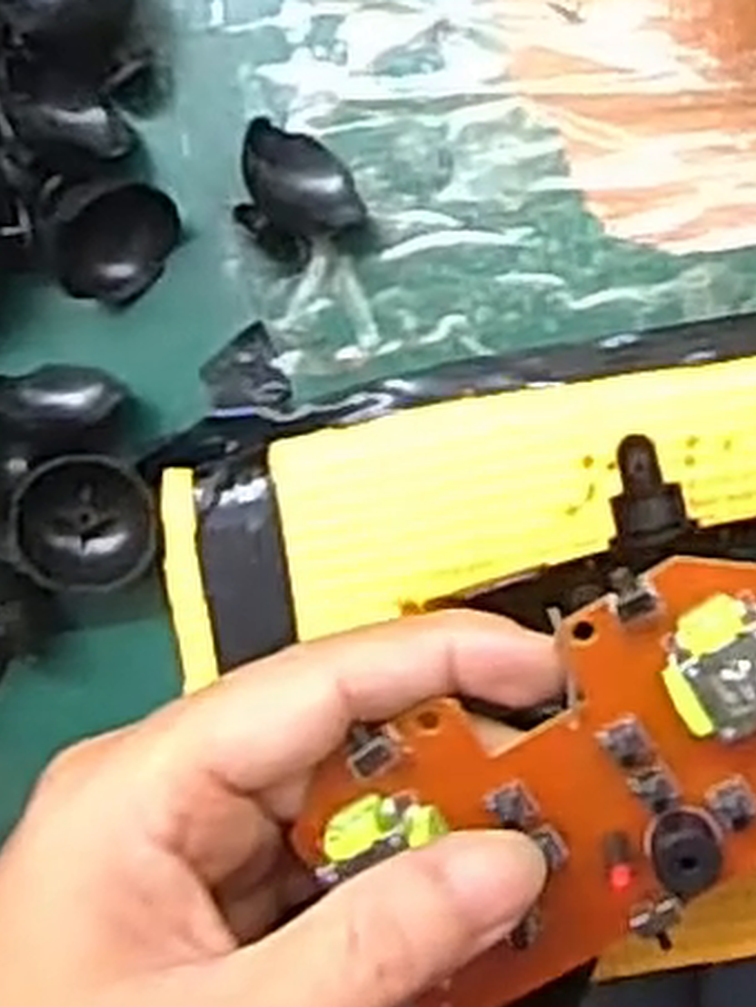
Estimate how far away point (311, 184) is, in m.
0.293
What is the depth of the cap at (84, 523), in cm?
30.5
